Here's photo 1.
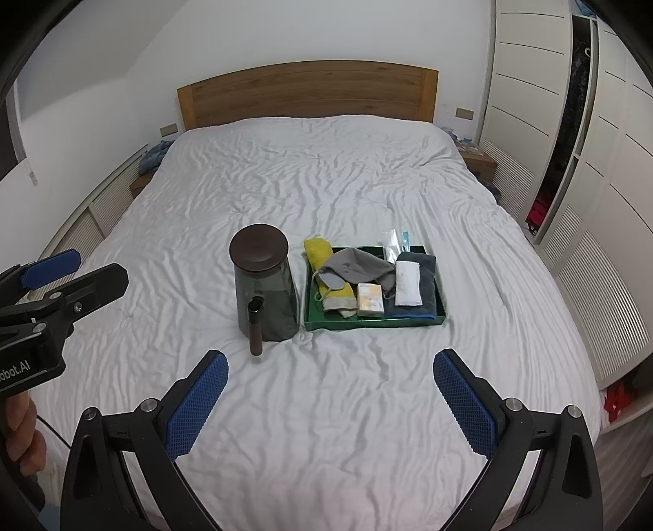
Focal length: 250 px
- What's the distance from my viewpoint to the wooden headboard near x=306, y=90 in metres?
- 1.442 m
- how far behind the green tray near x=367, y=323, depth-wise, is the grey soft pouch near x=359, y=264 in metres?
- 0.104 m
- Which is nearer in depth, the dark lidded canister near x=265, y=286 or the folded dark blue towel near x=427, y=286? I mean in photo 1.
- the dark lidded canister
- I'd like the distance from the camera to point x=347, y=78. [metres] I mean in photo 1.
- 1.370 m
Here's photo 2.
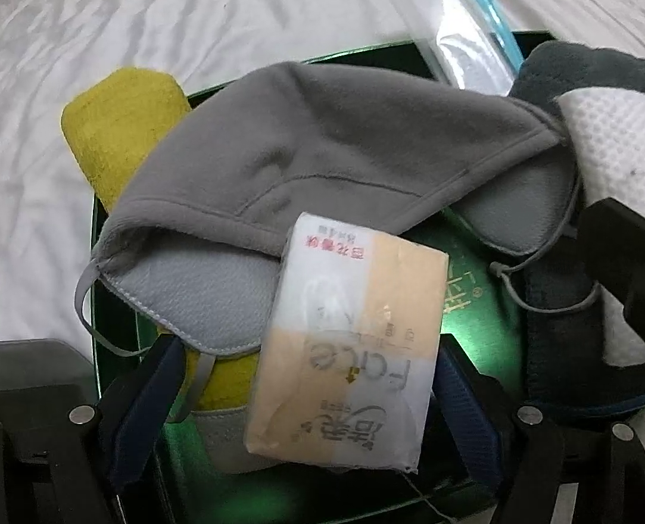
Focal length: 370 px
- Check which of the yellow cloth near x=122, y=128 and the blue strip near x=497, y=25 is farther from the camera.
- the blue strip
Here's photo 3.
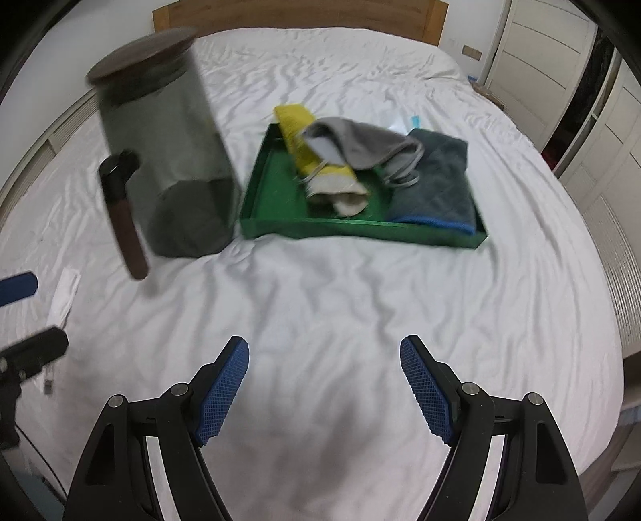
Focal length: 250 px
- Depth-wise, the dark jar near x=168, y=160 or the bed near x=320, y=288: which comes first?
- the dark jar
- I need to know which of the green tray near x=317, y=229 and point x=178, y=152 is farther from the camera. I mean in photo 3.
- the green tray near x=317, y=229
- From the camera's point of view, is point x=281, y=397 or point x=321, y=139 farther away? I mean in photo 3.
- point x=321, y=139
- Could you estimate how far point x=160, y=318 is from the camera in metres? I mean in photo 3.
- 0.215 m
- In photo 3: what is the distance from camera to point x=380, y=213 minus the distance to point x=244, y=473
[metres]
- 0.155 m
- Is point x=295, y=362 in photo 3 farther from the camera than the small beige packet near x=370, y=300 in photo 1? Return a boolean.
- false
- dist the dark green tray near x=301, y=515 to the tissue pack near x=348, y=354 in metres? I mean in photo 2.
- 0.081 m
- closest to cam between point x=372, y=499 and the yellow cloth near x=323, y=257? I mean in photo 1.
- point x=372, y=499
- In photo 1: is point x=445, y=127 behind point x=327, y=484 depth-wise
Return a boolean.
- true
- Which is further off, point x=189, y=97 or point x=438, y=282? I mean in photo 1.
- point x=189, y=97
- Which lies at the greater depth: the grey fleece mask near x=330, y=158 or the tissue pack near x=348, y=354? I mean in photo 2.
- the grey fleece mask
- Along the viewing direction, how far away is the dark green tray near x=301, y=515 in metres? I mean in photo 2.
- 0.127 m
